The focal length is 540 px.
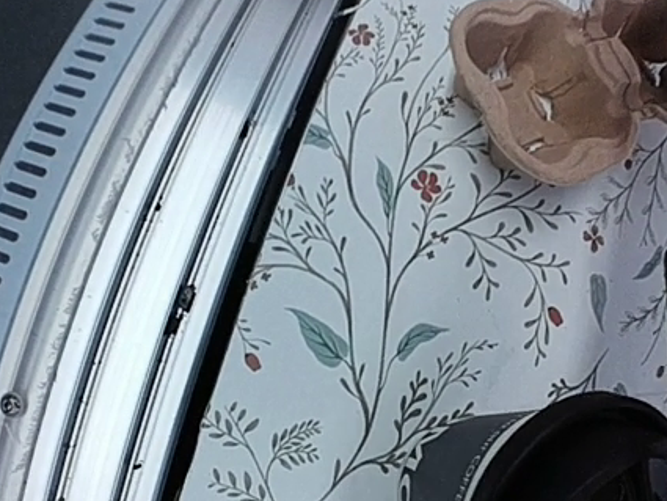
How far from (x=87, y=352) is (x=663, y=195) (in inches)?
13.41

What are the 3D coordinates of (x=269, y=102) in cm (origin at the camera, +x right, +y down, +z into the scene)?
(-3.2, -7.4, 26.0)

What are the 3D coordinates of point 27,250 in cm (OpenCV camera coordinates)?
(-14.2, -0.2, 22.1)

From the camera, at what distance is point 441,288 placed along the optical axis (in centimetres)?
25.5

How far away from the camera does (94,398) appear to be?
21.4 cm

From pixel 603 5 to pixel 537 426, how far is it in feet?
0.87

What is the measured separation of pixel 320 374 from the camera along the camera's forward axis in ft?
0.77

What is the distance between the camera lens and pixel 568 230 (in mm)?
277

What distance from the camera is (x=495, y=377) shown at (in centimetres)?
25.0

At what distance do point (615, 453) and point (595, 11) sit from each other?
25.8cm

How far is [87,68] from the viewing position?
246 millimetres

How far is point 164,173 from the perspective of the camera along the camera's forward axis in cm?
24.2

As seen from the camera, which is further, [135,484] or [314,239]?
[314,239]

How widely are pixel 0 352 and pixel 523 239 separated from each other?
264mm

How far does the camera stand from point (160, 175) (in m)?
0.24

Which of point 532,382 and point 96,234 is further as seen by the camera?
point 532,382

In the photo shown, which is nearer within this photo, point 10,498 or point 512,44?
point 10,498

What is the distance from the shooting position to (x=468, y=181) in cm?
27.1

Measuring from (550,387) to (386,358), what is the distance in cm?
9.0

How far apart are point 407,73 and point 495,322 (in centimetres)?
14.0

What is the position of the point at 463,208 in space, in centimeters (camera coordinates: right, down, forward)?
(6.6, -2.2, 26.7)
